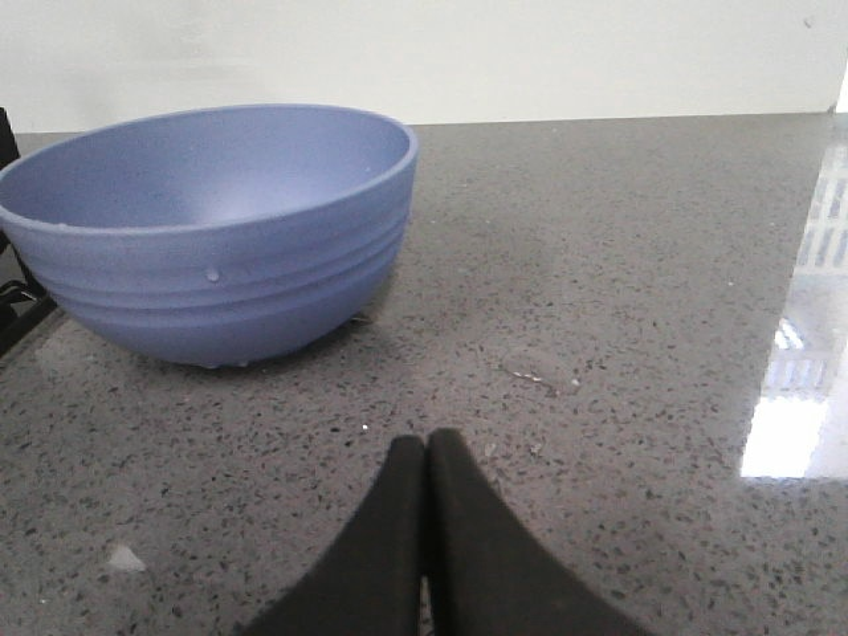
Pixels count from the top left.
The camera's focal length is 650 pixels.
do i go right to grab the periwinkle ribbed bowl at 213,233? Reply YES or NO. NO
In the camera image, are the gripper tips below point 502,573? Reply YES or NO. NO
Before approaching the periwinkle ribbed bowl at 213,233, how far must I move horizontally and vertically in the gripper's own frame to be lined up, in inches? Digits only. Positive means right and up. (-2, 1)
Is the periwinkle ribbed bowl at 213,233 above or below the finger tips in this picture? above
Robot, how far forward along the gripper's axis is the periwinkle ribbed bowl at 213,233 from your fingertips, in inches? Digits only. 3
